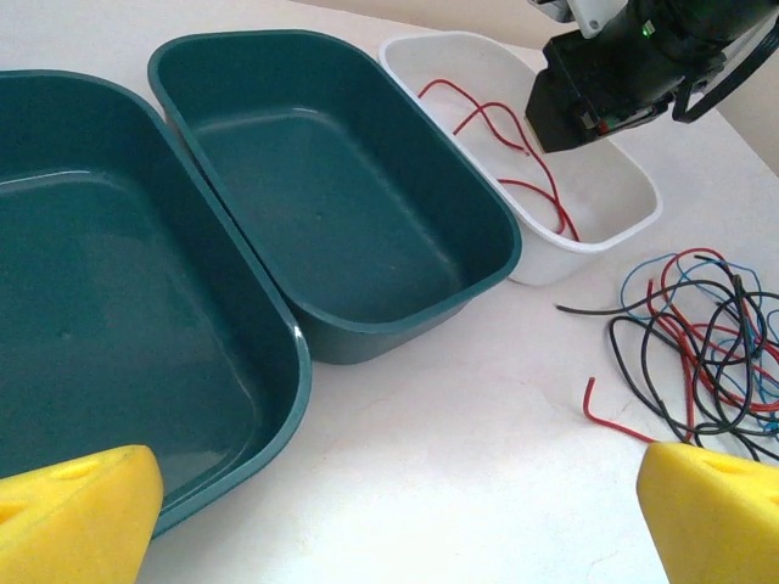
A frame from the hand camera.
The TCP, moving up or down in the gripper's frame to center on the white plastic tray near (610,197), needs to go 1.4 inches down.
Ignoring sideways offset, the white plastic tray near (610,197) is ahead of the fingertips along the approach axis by 13.5 inches.
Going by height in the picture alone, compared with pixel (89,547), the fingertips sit higher.
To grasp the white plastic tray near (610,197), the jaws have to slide right.
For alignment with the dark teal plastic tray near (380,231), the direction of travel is left.
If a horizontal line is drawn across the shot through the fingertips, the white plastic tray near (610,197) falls above it.
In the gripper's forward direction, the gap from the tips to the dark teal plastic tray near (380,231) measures 10.4 inches.
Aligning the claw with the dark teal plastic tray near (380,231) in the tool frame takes 0.4 inches left and 1.6 inches down.
